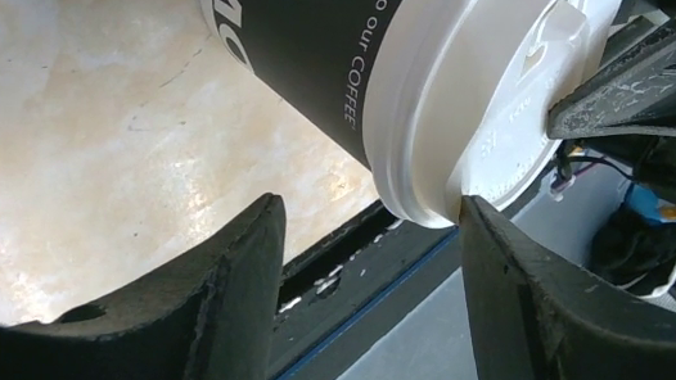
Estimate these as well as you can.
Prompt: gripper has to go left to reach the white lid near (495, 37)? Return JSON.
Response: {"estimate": false}

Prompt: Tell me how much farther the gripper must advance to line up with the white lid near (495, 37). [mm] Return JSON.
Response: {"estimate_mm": 12}

